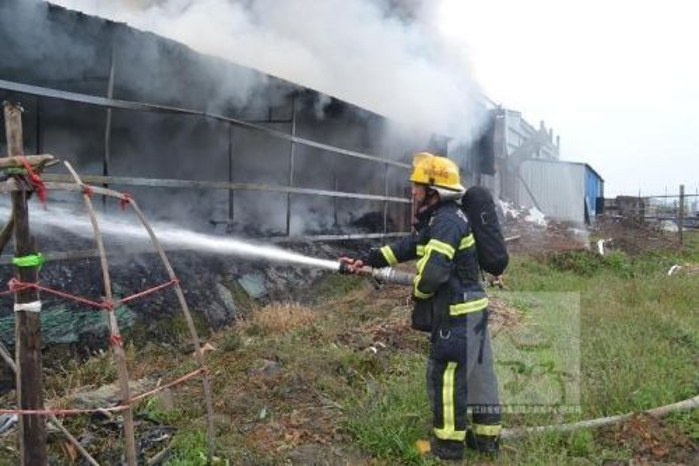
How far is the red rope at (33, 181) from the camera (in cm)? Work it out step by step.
Edges: (22, 155), (45, 201)
Actual size ≈ 21.3 cm
Apparent size = √((45 - 22)² + (201 - 155)²) = 51 px
Focal length ≈ 600 px
Depth = focal length × actual size / apparent size = 600 × 21.3 / 51 = 250.6 cm
